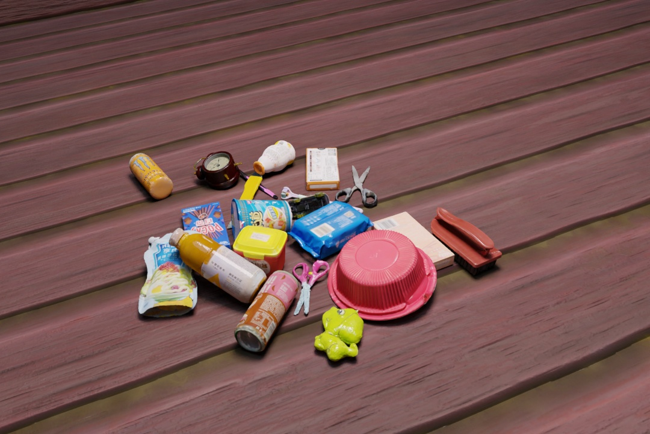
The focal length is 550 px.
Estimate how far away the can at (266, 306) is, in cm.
93.1
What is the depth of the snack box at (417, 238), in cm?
106.3
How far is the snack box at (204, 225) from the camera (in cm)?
114.9
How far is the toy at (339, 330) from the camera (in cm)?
89.6
